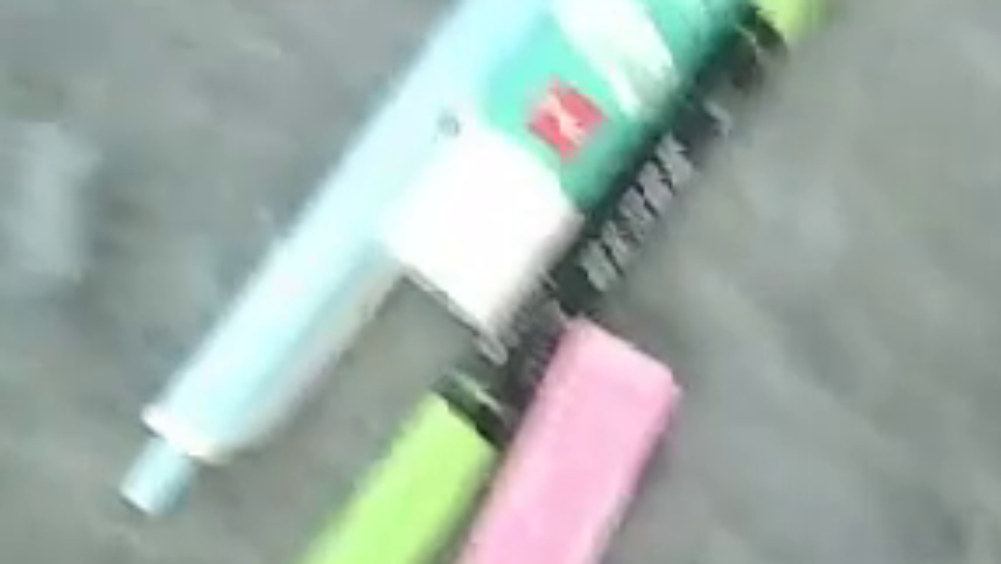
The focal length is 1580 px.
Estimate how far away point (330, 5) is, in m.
0.23
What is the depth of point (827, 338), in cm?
24.3
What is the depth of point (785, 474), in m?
0.24
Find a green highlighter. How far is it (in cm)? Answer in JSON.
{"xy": [404, 513], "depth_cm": 22.6}
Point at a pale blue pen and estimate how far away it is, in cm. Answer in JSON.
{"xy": [327, 278], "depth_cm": 22.5}
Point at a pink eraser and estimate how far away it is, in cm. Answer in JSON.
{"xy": [607, 401], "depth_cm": 22.5}
